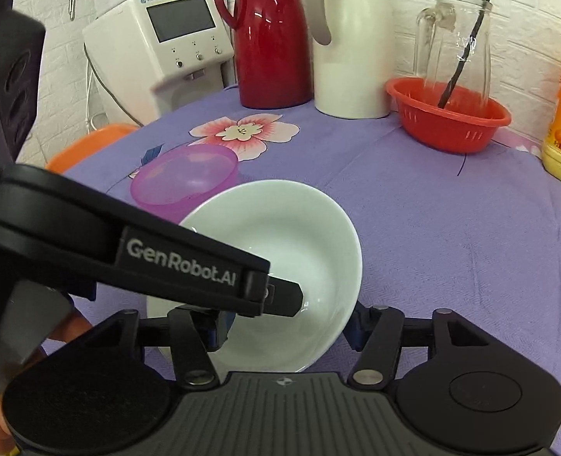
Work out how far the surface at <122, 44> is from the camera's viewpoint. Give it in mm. Somewhere near 488 mm.
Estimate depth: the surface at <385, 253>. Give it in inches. Close to 8.2 in.
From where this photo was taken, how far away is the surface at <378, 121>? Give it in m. Roughly 0.387 m from the viewpoint.
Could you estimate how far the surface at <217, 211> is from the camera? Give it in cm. Estimated at 15.0 cm.
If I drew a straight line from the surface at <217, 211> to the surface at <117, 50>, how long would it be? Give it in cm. ~66.2 cm
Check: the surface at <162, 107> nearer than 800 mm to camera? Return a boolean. True
